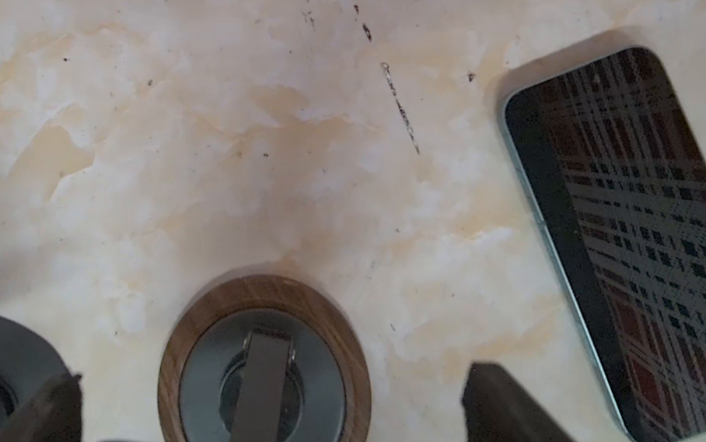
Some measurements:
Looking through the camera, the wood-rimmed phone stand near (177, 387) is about 9.3 inches away.
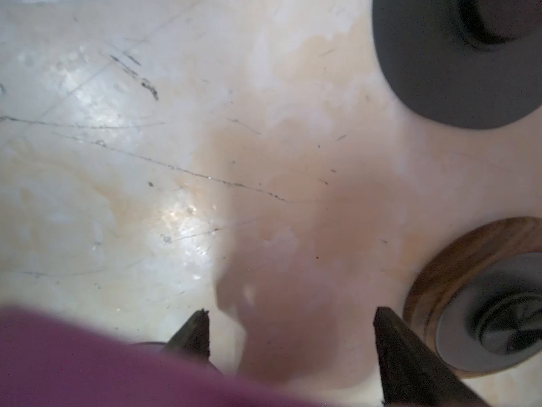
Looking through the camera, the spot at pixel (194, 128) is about 3.2 inches away.
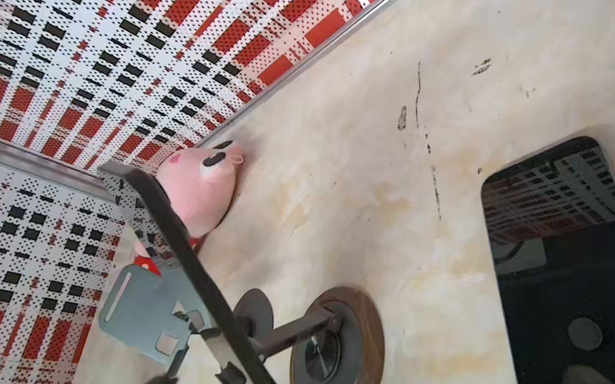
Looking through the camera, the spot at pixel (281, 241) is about 16.1 inches away.
